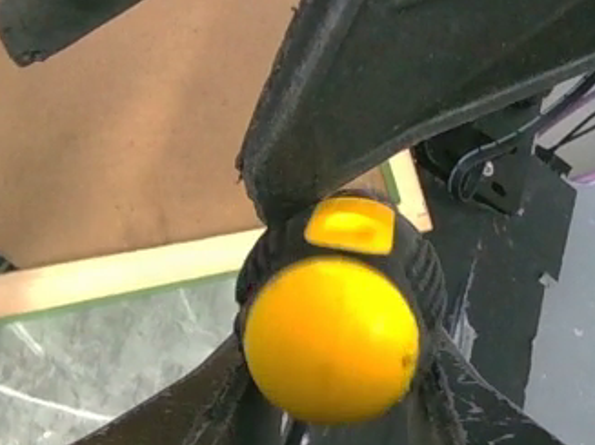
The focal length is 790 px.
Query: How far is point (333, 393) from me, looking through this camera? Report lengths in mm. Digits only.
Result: 90
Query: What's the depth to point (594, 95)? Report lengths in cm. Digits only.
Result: 50.1
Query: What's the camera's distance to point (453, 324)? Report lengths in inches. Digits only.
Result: 15.5
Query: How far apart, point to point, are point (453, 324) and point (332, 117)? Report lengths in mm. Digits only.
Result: 299
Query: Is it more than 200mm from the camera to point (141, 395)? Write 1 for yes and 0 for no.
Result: 1
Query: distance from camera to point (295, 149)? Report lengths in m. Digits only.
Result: 0.110
